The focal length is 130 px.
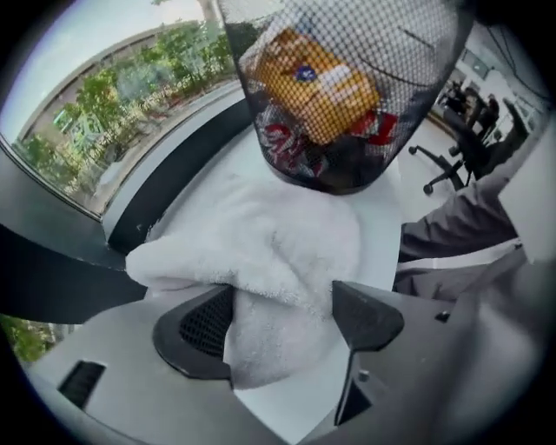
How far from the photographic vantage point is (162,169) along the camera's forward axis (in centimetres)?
13.7

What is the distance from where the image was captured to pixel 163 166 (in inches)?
5.37

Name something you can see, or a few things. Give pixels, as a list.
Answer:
- fluffy white terry cloth [260, 244]

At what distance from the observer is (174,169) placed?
15.2cm

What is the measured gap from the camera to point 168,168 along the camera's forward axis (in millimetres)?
144

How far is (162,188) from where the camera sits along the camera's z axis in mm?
148
